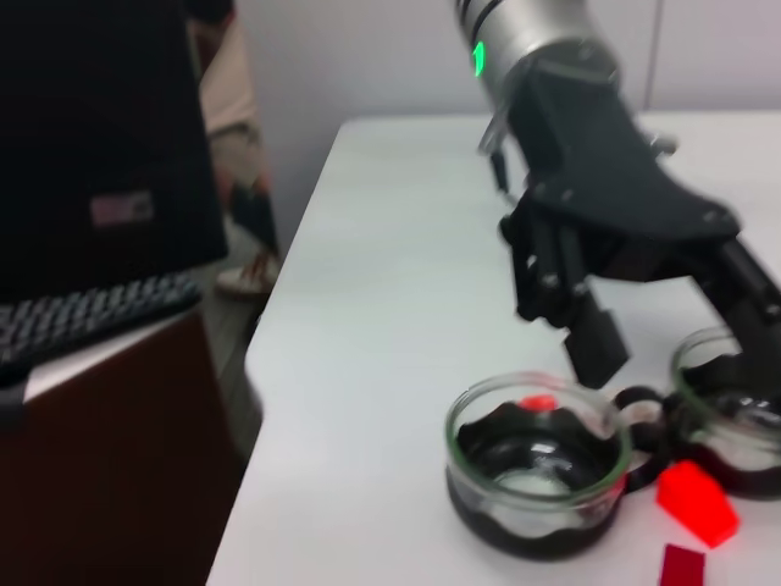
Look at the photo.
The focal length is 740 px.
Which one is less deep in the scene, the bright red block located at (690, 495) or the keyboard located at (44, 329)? The bright red block is closer.
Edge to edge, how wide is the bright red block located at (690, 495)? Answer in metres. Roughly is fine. 0.02 metres
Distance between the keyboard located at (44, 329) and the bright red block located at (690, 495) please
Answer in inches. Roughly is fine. It comes to 25 inches.
